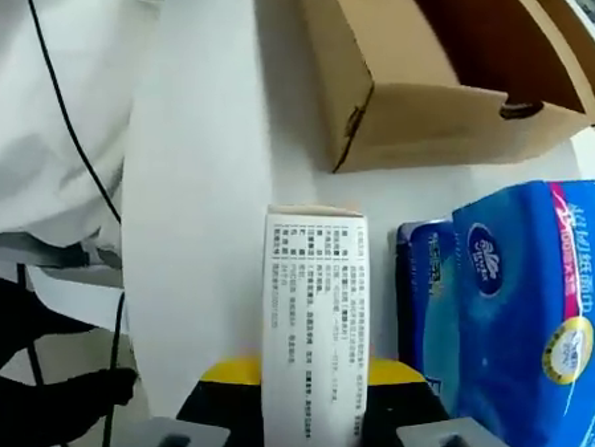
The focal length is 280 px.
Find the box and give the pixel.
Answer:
(439, 41)

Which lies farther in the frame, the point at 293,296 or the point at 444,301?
the point at 444,301

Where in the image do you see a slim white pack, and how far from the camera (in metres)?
(313, 345), 0.062 metres

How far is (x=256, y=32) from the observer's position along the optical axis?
18.7 cm

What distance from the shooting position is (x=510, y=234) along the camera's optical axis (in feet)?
0.195

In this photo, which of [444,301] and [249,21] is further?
[249,21]

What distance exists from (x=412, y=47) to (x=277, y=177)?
0.547 ft

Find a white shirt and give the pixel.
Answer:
[0,106]

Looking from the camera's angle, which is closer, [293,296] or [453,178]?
[293,296]

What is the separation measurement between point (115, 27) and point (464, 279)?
0.337m

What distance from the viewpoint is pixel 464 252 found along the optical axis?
0.088 m

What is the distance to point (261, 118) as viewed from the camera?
0.568 ft

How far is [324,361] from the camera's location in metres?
0.061

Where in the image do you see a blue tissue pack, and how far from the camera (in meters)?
[530, 305], 0.051 meters

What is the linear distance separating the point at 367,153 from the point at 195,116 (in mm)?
118

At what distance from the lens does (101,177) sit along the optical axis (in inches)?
8.43

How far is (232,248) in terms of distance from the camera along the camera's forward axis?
0.159m

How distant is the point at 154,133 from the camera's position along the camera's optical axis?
171mm

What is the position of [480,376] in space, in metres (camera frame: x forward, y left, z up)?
(0.071, -0.064, -0.053)

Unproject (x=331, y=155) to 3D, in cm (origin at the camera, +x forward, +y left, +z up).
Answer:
(16.9, -2.1, 4.2)

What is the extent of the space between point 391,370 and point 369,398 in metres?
0.020
